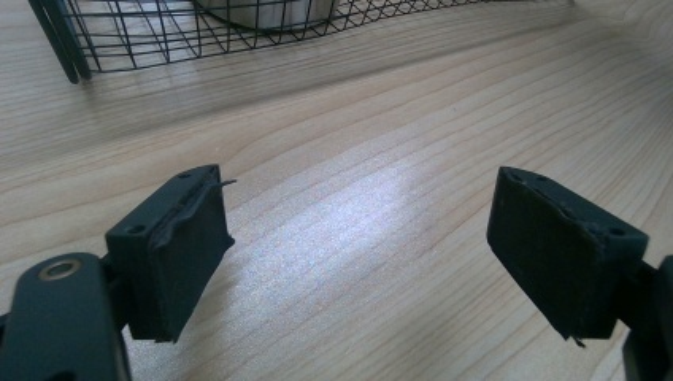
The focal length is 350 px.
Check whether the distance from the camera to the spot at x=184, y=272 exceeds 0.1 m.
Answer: no
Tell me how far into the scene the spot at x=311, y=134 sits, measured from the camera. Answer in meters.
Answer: Somewhere near 0.154 m.
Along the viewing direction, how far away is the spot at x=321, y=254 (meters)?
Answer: 0.125 m from the camera.
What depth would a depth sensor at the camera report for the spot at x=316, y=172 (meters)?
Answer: About 0.144 m from the camera.
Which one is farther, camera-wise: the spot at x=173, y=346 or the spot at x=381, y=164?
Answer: The spot at x=381, y=164, by depth.
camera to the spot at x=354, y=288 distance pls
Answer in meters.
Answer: Its depth is about 0.121 m.
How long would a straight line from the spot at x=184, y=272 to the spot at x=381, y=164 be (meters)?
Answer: The distance is about 0.098 m.
